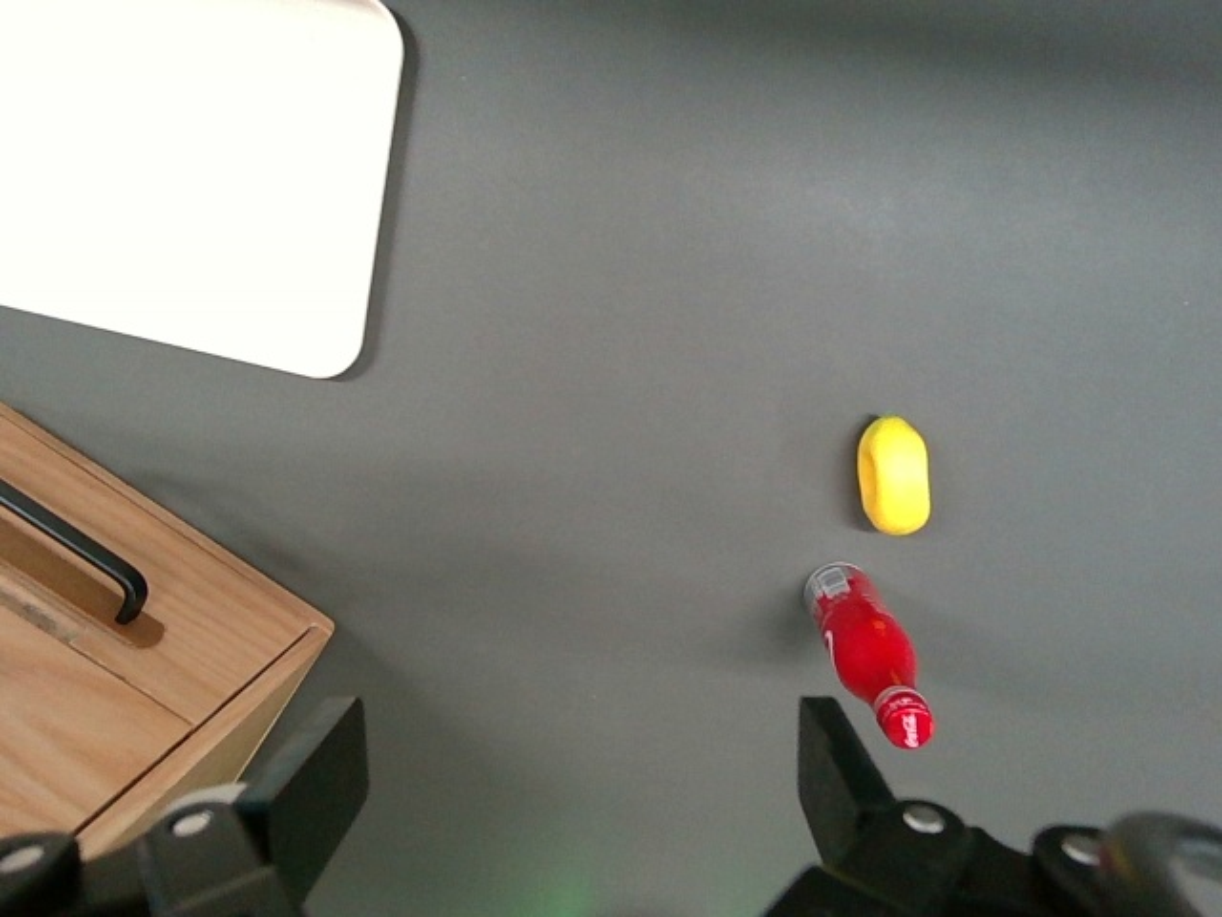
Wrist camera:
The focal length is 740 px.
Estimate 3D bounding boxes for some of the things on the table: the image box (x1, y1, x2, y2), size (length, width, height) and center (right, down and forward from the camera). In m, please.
1. yellow soap bar: [857, 416, 930, 535], [0.080, 0.043, 0.049], [0.200, 0.009, 0.527] m

